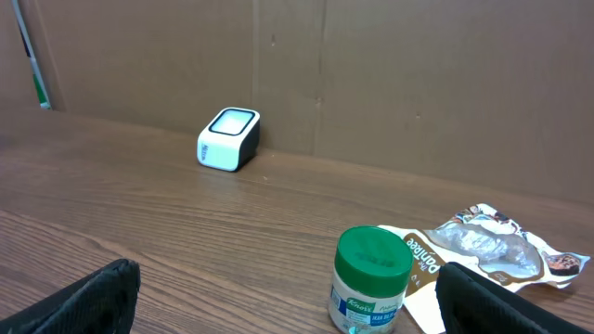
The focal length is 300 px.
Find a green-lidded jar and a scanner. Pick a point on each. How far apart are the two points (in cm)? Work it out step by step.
Green-lidded jar: pixel (372, 277), depth ≈ 23.8 cm
Scanner: pixel (228, 139), depth ≈ 55.4 cm
Difference in the image plane ≈ 22.9 cm
Depth difference = 55.4 - 23.8 = 31.6 cm
Straight-line distance = √(difference in the image plane² + depth difference²) = √(22.9² + 31.6²) = 39.0 cm
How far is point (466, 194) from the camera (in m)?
0.54
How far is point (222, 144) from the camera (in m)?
0.55
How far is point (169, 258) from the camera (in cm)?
35.6
